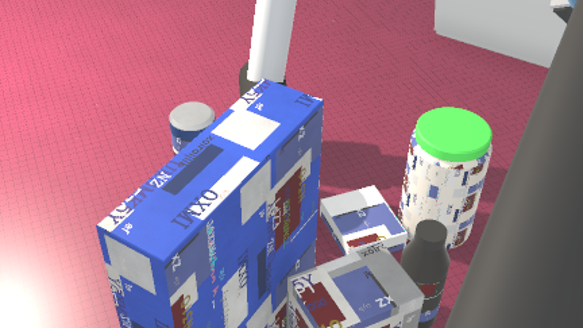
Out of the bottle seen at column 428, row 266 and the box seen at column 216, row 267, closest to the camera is the box.
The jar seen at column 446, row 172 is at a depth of 764 mm.
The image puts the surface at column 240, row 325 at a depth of 592 mm.
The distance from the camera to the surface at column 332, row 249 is 848 mm.
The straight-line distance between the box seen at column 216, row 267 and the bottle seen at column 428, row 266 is 268 mm.
